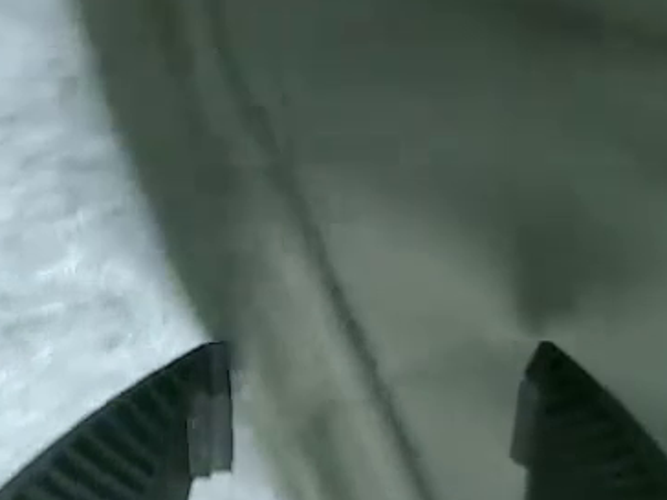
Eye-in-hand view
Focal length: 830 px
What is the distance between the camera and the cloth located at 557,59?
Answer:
5.1 inches
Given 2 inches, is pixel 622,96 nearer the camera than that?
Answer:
no
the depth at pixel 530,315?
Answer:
5.8 inches
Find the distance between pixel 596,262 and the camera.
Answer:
5.6 inches
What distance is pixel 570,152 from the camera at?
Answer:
5.4 inches
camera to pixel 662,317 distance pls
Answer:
5.6 inches
